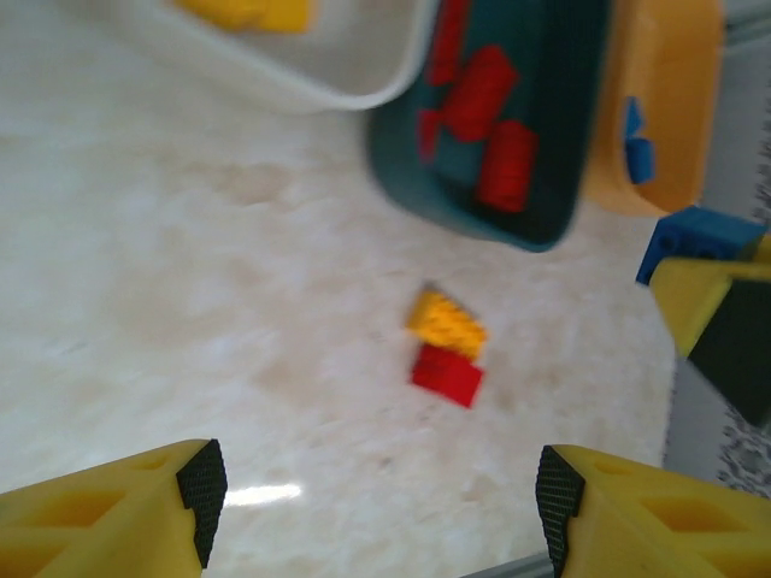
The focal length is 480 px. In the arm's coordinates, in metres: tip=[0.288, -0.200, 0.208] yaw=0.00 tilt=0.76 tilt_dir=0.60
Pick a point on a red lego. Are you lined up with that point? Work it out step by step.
Red lego: at (442, 372)
Where the gripper would land if lowered vertically: (153, 342)
Error right in the image: about 0.179 m
Error up in the image: about -0.033 m
Image right, in the arm's axes = (cos(yaw), sin(yaw)) = (cos(0.00), sin(0.00)) = (1.000, 0.000)
Image up, in the arm's axes = (-sin(yaw), cos(yaw)) = (0.000, 1.000)
Move = error right * image right + error up * image up = 0.179 * (1.000, 0.000) + (-0.033) * (0.000, 1.000) = (0.179, -0.033) m
Target = tip + move = (0.288, -0.200) + (0.179, -0.033) = (0.467, -0.233) m
Distance to move = sqrt(0.179^2 + (-0.033)^2) = 0.182 m
Lined up (within 0.02 m)? 0.182 >= 0.02, so no
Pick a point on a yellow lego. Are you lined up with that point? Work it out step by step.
Yellow lego: at (437, 322)
Where the gripper would land if lowered vertically: (153, 342)
Error right in the image: about 0.182 m
Error up in the image: about 0.001 m
Image right, in the arm's axes = (cos(yaw), sin(yaw)) = (cos(0.00), sin(0.00)) = (1.000, 0.000)
Image up, in the arm's axes = (-sin(yaw), cos(yaw)) = (0.000, 1.000)
Move = error right * image right + error up * image up = 0.182 * (1.000, 0.000) + 0.001 * (0.000, 1.000) = (0.182, 0.001) m
Target = tip + move = (0.288, -0.200) + (0.182, 0.001) = (0.470, -0.199) m
Distance to move = sqrt(0.182^2 + 0.001^2) = 0.182 m
Lined up (within 0.02 m)? 0.182 >= 0.02, so no
